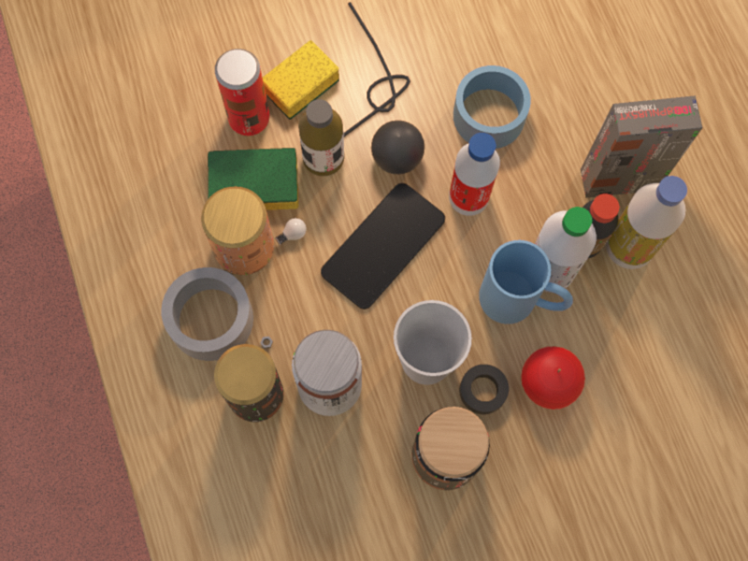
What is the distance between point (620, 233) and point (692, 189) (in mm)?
156

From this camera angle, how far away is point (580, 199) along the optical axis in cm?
129.9

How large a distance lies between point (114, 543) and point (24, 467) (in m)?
0.22

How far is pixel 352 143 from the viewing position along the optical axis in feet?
4.33

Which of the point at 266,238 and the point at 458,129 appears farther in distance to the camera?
the point at 458,129

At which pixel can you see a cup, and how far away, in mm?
(431,340), 1240 mm

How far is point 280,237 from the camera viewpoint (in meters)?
1.26

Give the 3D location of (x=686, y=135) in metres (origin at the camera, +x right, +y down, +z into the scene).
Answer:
(0.344, -0.160, 1.144)

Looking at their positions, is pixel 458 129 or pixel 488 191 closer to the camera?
pixel 488 191

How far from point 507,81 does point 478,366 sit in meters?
0.37

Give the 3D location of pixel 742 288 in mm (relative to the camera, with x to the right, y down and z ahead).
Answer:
(450, 10, 1267)

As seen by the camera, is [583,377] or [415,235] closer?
[583,377]

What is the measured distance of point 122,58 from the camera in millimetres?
1351

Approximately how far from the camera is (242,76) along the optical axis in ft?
3.92

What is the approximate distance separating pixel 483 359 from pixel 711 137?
1.366 feet

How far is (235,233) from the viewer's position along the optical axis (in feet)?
3.82

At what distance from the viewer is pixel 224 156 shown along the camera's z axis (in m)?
1.28

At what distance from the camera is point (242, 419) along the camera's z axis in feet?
3.96
